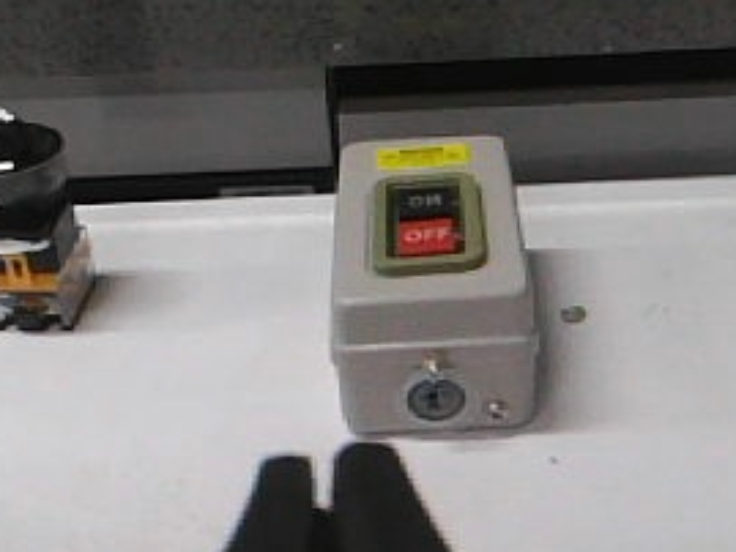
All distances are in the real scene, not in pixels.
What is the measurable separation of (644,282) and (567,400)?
70 millimetres

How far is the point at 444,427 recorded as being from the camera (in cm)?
39.1

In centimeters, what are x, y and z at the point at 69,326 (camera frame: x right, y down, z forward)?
(-10.2, 1.7, 45.8)

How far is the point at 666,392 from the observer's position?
406mm

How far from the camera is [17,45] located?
492mm

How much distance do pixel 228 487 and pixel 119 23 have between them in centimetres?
19.0

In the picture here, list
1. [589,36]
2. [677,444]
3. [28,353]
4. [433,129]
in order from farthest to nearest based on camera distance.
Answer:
[433,129] → [589,36] → [28,353] → [677,444]

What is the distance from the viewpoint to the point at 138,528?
0.373m

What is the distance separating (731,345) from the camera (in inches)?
16.66

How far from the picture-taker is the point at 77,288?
46.1 centimetres

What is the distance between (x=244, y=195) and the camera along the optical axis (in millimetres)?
532

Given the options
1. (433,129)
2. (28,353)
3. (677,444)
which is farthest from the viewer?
(433,129)

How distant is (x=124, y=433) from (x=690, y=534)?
166mm

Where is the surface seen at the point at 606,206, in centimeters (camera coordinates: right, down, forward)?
(8.8, -2.6, 50.1)

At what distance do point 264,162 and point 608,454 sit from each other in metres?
0.205

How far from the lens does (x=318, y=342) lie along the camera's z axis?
44.1cm

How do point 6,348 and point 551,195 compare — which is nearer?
point 6,348

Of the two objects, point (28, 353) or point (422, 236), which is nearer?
point (422, 236)

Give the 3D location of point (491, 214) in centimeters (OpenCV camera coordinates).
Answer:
(3.7, -1.9, 40.4)

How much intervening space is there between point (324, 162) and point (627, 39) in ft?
0.418

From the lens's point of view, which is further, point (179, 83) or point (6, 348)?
point (179, 83)

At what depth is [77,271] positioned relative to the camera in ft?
1.506

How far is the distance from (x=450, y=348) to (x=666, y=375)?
77 millimetres
